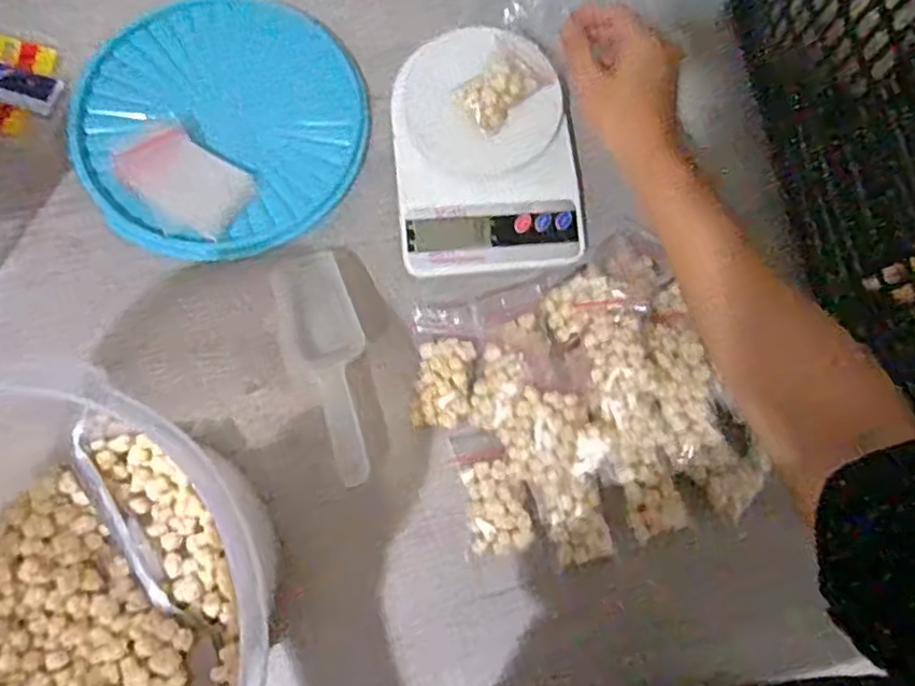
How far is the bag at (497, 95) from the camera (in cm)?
48.3
